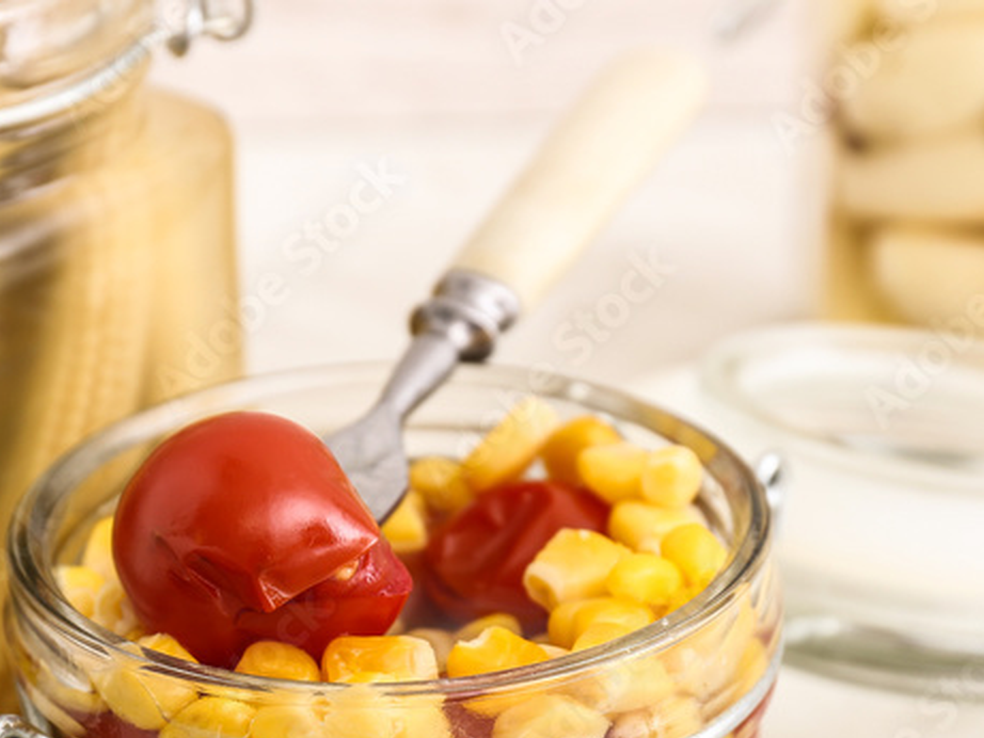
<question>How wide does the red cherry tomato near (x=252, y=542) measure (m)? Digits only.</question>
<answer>0.028</answer>
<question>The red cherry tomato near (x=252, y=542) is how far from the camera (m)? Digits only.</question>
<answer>0.351</answer>
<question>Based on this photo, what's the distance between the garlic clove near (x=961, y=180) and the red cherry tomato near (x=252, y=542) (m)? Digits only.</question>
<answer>0.197</answer>
